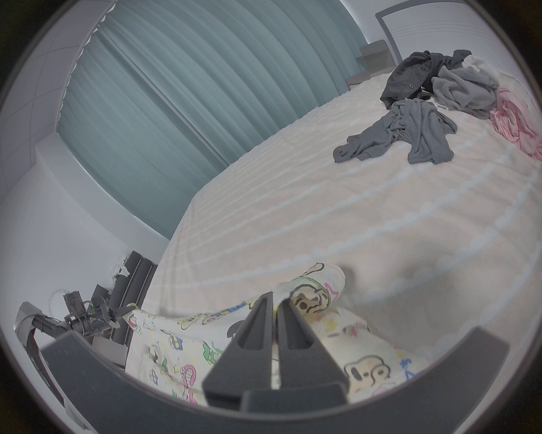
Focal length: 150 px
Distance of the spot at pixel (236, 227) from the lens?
roughly 40.6 centimetres
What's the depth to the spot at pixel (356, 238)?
roughly 18.5 centimetres
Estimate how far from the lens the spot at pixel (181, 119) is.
roughly 100.8 centimetres
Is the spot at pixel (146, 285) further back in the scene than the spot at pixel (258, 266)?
yep
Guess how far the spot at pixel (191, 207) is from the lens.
roughly 98.1 centimetres
